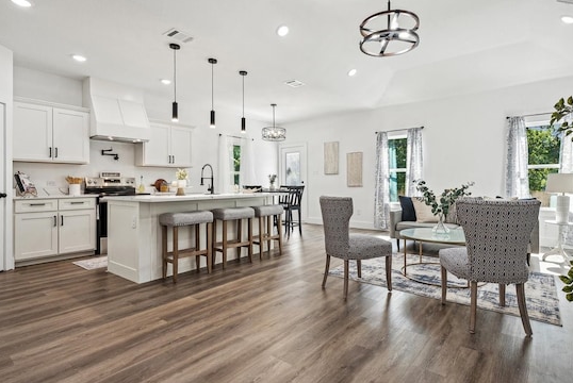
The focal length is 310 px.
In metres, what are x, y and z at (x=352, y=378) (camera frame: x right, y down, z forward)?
(0.39, 1.10, 1.83)

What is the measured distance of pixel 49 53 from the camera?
457 cm

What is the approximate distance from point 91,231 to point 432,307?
5.04 m

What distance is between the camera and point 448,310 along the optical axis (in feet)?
8.97

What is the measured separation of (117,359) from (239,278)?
1.76 metres

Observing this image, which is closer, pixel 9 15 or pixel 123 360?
pixel 123 360

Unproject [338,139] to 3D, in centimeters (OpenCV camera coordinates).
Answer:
(139, -137, 815)

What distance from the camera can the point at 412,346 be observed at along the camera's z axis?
2.15m

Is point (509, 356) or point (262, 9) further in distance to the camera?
point (262, 9)

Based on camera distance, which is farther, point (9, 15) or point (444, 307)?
point (9, 15)

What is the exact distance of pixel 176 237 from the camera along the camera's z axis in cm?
364

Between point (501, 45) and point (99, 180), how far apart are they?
23.7ft

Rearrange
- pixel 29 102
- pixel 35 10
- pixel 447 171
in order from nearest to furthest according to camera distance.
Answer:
pixel 35 10
pixel 29 102
pixel 447 171

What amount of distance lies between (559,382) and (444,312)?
994 mm

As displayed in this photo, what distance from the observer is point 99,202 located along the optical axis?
5191 millimetres

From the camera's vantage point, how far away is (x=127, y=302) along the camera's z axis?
3.06 m

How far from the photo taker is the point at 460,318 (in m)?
2.55

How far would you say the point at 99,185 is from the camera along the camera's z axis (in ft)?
18.5

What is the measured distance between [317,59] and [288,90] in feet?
4.33

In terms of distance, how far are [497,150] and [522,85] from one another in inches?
48.2

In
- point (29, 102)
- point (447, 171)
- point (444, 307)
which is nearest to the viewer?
point (444, 307)

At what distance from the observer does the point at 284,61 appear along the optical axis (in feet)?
16.6

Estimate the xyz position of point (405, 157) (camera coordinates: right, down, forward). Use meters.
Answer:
(2.77, -0.78, 7.06)
